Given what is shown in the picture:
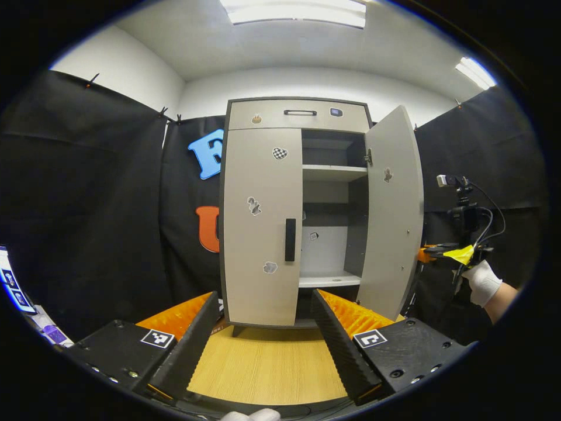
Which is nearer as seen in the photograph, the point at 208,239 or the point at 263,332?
the point at 263,332

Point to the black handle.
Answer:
(290, 240)

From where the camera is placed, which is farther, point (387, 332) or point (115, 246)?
point (115, 246)

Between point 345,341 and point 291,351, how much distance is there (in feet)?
2.435

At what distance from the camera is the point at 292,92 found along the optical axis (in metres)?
1.380

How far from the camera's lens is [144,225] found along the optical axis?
2.768 ft

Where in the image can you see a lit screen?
[11,280]

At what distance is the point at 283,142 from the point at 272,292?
0.571 m

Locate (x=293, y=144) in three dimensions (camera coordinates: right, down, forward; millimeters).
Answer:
(44, -246, 581)

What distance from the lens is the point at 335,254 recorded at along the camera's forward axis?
0.869 meters

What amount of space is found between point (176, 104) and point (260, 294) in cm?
200.8

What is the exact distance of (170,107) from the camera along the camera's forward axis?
132.6cm

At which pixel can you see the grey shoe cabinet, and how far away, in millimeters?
(298,114), 583 millimeters

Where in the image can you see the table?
(267, 368)

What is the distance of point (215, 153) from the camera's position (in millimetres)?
1065

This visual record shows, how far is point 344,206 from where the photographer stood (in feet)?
2.858

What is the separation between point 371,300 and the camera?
0.486m

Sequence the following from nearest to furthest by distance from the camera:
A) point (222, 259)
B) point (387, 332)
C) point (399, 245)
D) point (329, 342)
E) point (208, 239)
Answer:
point (387, 332) → point (329, 342) → point (399, 245) → point (222, 259) → point (208, 239)

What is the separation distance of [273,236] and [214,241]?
2.017ft

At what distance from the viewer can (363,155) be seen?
2.182 feet

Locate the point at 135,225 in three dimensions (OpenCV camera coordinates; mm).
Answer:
(-777, 92, 786)
